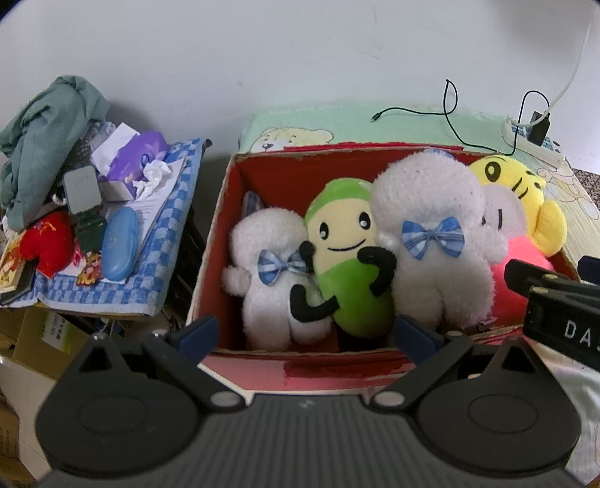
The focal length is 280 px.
### What's the depth to the spot at pixel <161, 222>? I need it in centimetres.
The depth is 41.2 cm.

### which is nearer, the spot at pixel <445, 253> or the spot at pixel <468, 137>
That would be the spot at pixel <445, 253>.

### Judge whether the spot at pixel <176, 145> lies more than 110 cm away from the camera. Answer yes or no.
No.

### how about the spot at pixel <85, 184>, is it farther than 20 cm from the camera
Answer yes or no.
Yes.

### The spot at pixel <299, 245> — depth? I need it in centimetres.
The camera is 22.4 cm from the spot at pixel <299, 245>.

